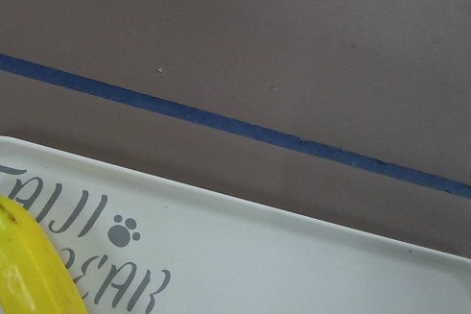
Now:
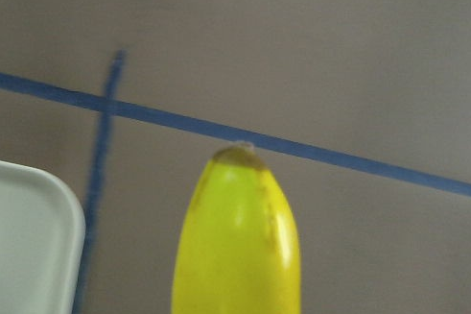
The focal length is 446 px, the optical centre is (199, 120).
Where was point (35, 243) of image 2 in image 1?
out of view
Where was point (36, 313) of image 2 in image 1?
out of view
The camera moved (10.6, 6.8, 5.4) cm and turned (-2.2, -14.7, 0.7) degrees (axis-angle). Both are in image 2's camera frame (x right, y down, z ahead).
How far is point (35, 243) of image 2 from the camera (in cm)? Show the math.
Match in image 1: out of view, so can't triangulate
Depth ~ 22.8 cm
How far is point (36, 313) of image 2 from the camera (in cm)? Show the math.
Match in image 1: out of view, so can't triangulate
Depth ~ 22.5 cm
